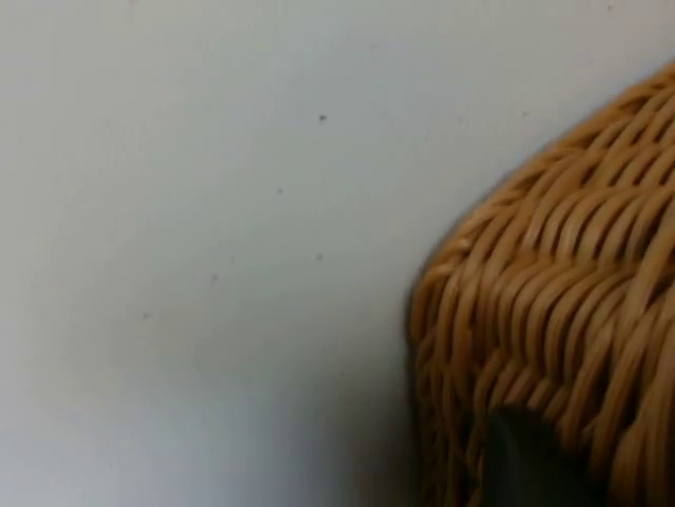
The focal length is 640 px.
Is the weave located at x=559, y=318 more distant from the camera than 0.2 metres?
no
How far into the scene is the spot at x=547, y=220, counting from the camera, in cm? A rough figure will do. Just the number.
13
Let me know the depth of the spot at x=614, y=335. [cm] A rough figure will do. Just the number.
11
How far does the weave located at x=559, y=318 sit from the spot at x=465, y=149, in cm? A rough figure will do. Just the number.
5
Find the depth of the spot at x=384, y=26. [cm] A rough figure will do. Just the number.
13
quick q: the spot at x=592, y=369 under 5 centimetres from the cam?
no
